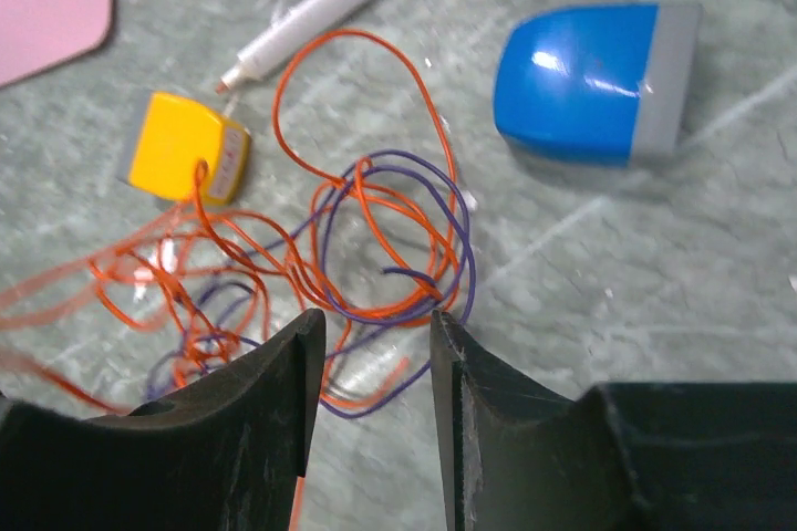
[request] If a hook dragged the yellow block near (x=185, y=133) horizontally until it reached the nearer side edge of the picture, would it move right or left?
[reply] Left.
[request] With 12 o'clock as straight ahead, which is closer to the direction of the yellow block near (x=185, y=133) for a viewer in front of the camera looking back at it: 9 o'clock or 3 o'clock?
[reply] 3 o'clock.
